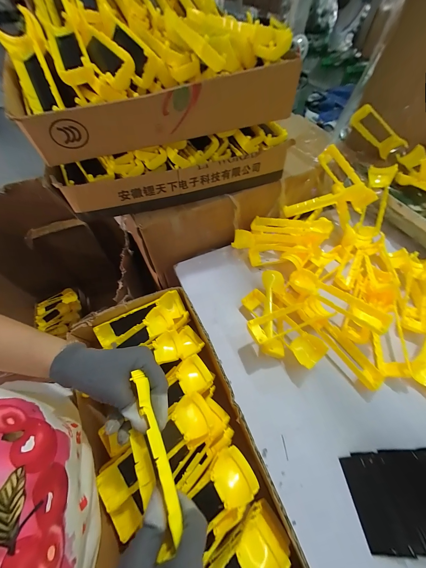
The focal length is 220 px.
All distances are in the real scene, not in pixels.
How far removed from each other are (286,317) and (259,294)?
0.067 meters

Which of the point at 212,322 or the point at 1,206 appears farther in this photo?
the point at 1,206

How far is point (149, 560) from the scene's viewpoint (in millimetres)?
176

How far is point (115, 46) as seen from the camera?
29.5cm

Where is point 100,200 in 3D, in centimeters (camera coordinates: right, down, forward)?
(-18.9, -14.1, 36.4)

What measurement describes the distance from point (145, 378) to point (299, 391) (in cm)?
25.3

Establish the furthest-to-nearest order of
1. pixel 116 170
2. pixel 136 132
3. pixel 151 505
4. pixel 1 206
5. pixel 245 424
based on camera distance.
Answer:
pixel 1 206, pixel 116 170, pixel 136 132, pixel 245 424, pixel 151 505

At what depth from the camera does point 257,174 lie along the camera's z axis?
43.7 centimetres

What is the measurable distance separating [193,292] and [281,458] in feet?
1.007

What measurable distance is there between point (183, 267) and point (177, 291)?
95 mm

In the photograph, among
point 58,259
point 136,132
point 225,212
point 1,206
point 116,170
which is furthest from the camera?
point 58,259

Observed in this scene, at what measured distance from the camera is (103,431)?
30.9cm

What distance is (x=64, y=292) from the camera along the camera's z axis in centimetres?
108.0

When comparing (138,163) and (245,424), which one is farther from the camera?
(138,163)

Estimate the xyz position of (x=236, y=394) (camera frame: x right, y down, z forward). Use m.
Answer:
(0.039, 0.180, 0.352)

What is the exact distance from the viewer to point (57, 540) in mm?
169

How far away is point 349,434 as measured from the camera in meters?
0.318

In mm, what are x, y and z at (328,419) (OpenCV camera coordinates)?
(176, 207, 330)

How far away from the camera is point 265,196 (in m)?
0.486

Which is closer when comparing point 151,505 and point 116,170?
point 151,505

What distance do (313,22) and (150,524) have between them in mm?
2330

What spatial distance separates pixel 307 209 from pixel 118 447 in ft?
1.919

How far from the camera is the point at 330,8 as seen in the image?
1.339 metres
